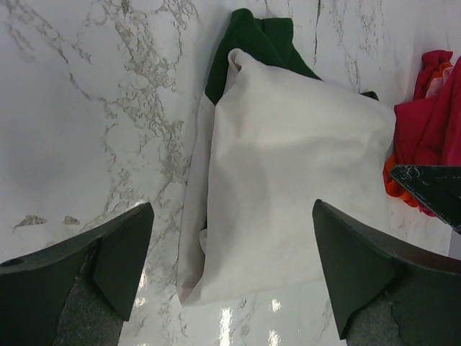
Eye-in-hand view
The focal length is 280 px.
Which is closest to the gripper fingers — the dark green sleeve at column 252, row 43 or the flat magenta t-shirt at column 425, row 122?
The dark green sleeve.

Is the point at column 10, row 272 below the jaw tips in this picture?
Yes.

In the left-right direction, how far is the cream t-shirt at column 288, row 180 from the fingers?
4.3 cm right.

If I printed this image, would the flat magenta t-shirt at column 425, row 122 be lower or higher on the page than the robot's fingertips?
Higher.

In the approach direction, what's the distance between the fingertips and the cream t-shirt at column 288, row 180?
Roughly 5.5 cm.

